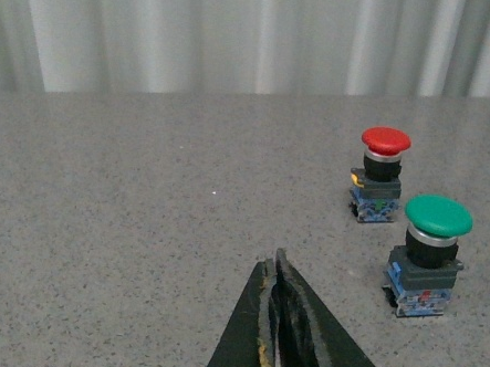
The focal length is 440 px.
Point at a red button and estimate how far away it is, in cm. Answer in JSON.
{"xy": [386, 142], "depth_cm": 34.6}
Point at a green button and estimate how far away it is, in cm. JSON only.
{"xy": [436, 215], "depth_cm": 26.0}
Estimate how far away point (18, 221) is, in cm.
37.6
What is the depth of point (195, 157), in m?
0.483
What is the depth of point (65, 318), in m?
0.283
